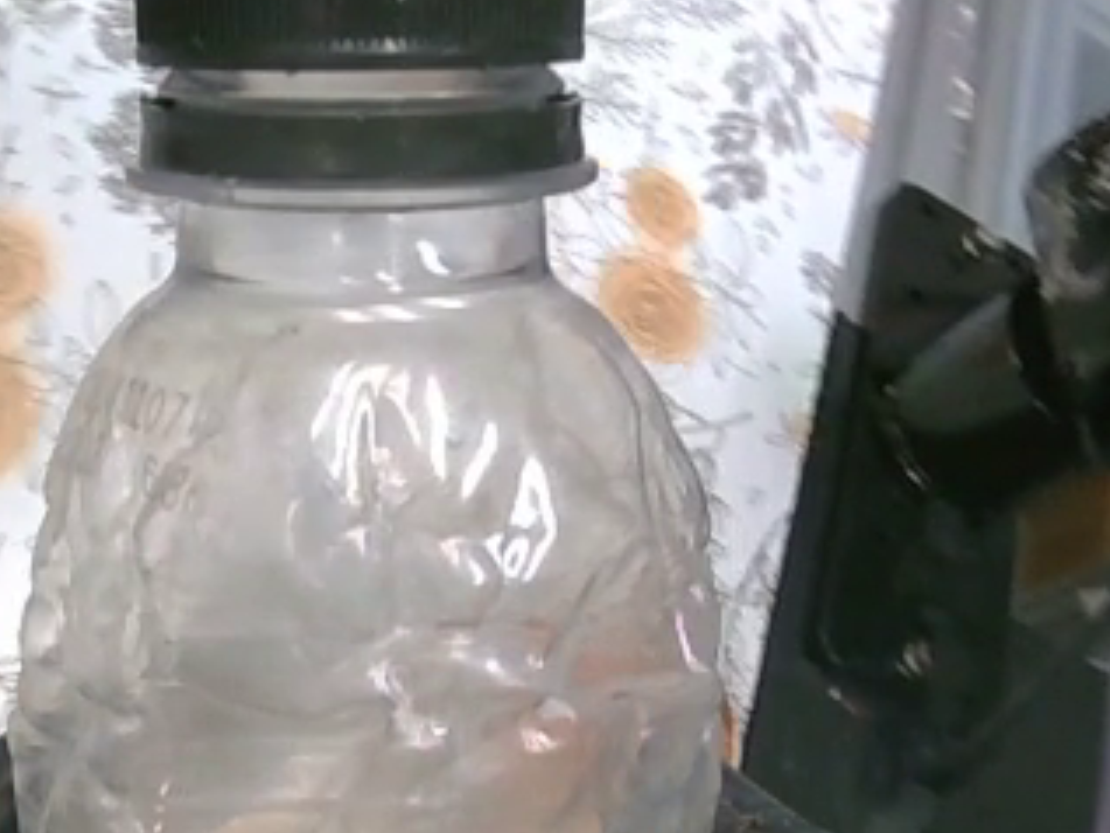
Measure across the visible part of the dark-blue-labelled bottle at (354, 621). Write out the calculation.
Actual span ≈ 4.9 cm
Edges: (26, 621), (719, 621)
Apparent span = 719 - 26 = 693 px
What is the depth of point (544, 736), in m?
0.087
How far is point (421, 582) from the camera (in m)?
0.084
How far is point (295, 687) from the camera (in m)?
0.085
